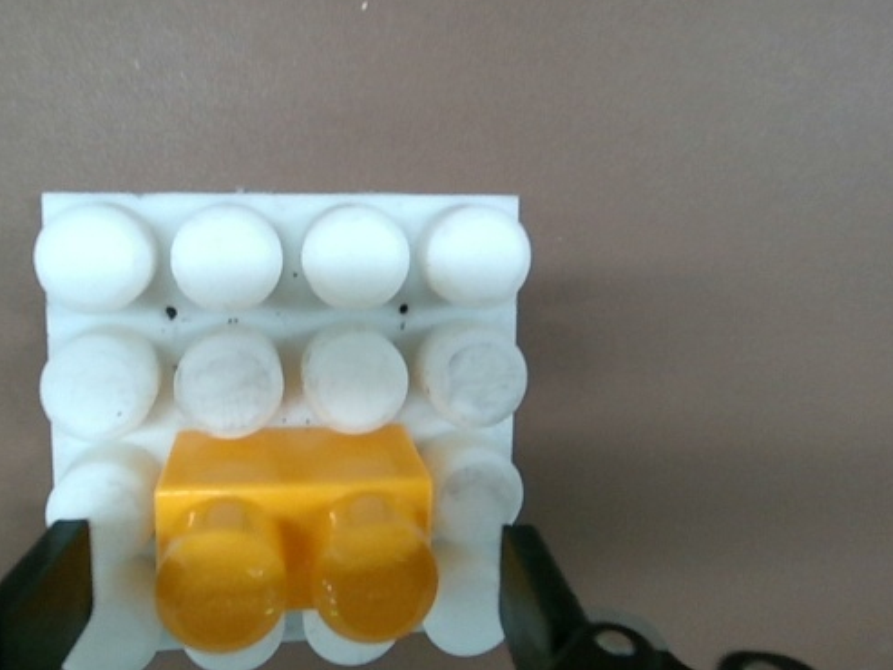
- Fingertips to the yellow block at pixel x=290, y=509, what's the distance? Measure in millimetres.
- 11 millimetres
